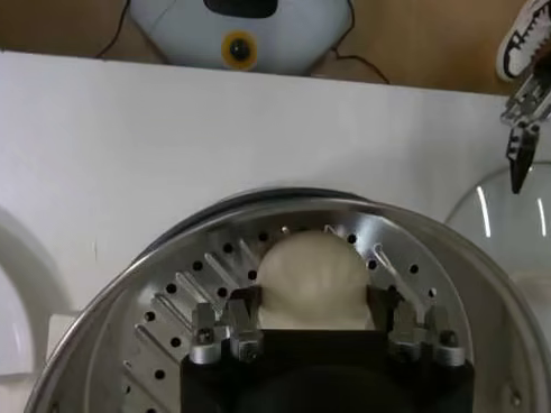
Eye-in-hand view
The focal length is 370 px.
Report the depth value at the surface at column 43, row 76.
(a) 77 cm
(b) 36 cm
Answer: b
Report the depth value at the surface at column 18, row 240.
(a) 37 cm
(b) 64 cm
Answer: a
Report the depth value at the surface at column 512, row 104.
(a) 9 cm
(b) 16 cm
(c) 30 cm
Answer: c
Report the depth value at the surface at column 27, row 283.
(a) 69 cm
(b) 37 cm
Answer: b
